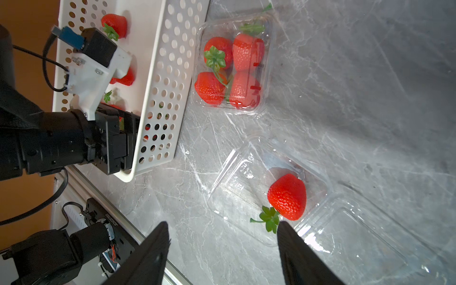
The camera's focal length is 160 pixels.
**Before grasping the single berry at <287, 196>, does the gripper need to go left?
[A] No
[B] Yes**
[A] No

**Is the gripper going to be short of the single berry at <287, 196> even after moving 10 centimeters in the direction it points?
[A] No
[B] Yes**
[A] No

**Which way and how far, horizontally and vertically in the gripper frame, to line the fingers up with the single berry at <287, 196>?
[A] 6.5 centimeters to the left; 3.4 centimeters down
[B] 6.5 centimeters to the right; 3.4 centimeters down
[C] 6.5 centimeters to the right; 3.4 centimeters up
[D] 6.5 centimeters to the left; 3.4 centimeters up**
[B] 6.5 centimeters to the right; 3.4 centimeters down

